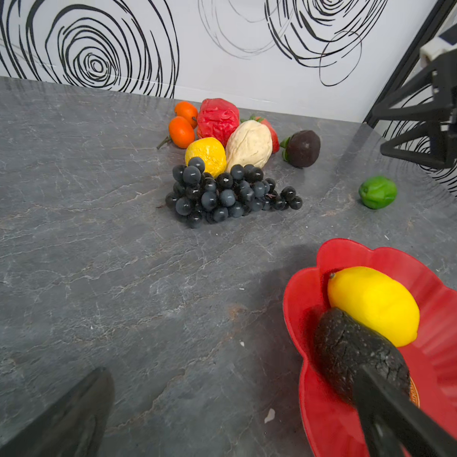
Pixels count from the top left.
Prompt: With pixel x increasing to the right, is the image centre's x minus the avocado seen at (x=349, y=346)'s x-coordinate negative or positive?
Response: Negative

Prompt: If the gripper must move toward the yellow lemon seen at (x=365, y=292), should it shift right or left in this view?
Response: Right

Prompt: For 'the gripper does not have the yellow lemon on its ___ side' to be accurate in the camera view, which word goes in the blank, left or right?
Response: Left

